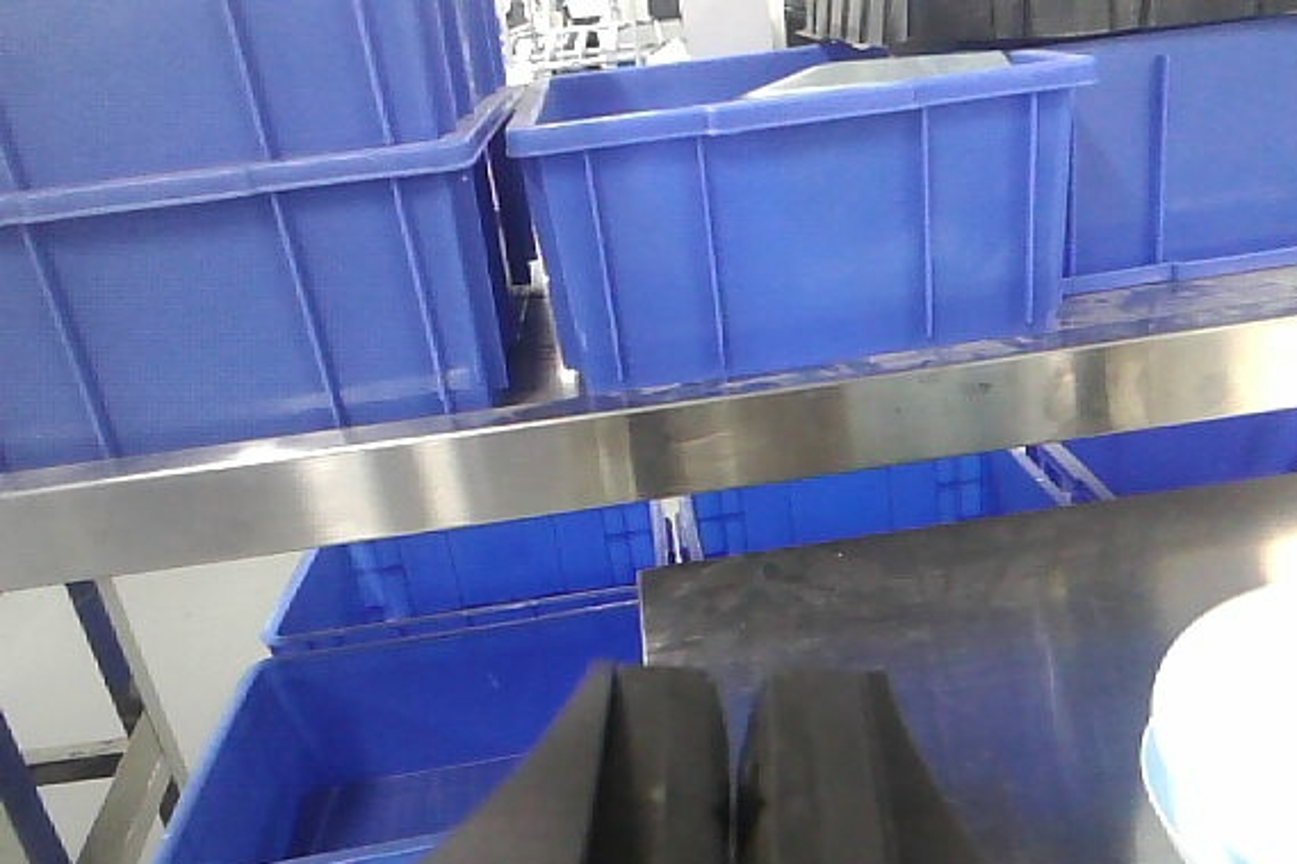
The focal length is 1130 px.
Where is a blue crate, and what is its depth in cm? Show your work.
Position in the image: (726, 233)
Opposite edges: (542, 238), (1065, 178)
Size in pixels = √((1065 - 542)² + (238 - 178)²) = 526 px
True size ≈ 31.6 cm
Depth = focal length × true size / size in pixels = 1130 × 31.6 / 526 = 67.9 cm
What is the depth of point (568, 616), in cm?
114.6
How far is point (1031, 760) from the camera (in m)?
0.479
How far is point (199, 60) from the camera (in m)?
0.600
